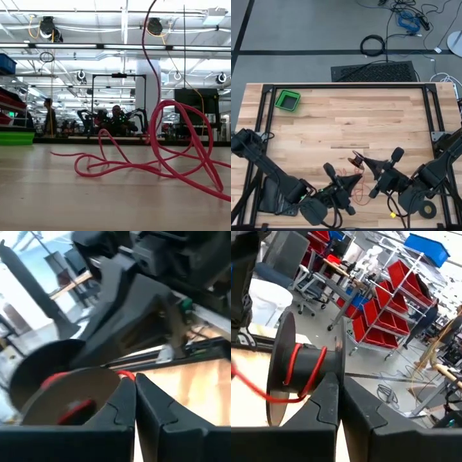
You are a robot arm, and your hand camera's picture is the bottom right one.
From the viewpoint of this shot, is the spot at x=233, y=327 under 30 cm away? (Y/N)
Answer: N
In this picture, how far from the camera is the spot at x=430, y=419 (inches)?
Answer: 120.0 in
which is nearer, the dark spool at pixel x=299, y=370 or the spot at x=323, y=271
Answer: The dark spool at pixel x=299, y=370
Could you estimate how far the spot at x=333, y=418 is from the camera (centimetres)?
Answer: 6.2 cm
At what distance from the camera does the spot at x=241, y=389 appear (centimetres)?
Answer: 48.4 cm
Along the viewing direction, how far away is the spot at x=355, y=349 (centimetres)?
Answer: 339.1 cm
